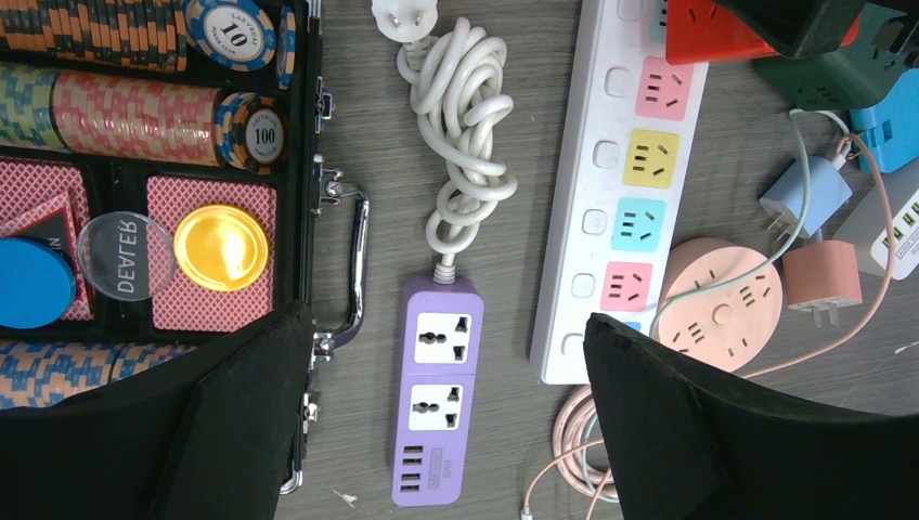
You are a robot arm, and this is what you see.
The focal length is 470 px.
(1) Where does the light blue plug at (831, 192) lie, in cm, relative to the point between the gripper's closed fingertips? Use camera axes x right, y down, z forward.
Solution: 26.6, -6.7, 17.8
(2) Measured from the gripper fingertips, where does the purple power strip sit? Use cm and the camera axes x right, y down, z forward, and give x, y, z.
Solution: -1.7, 11.6, 16.9
